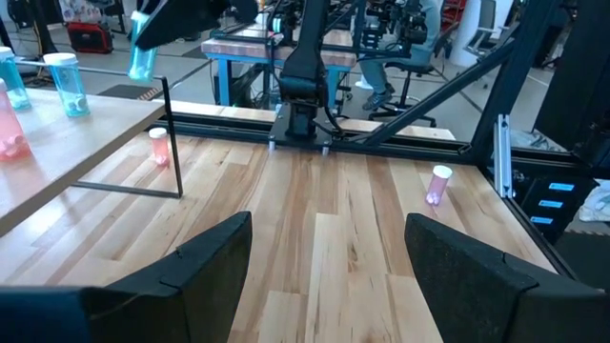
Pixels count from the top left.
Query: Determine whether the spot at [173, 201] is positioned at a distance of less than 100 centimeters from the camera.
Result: Yep.
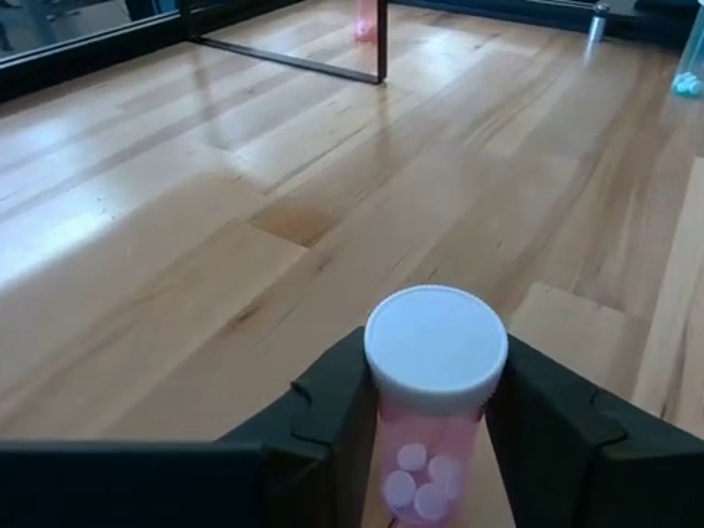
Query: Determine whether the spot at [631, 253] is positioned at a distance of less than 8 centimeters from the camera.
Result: Nope.
